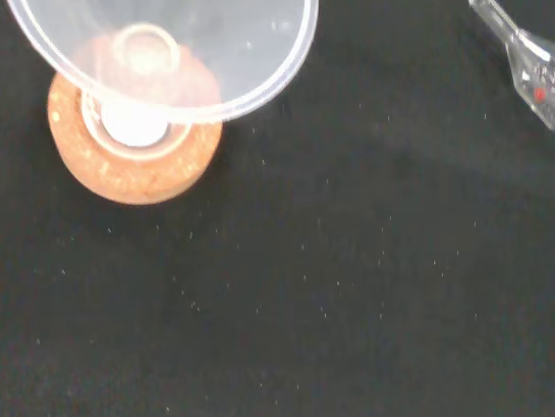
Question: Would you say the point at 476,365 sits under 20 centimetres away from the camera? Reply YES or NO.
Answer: NO

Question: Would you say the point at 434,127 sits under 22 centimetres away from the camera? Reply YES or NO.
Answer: NO

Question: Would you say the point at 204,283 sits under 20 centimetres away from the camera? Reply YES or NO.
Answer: NO

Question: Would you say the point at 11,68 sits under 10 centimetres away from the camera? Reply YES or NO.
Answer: NO

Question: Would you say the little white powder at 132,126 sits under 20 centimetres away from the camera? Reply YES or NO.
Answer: NO

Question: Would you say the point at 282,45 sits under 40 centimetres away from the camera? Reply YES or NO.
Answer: YES

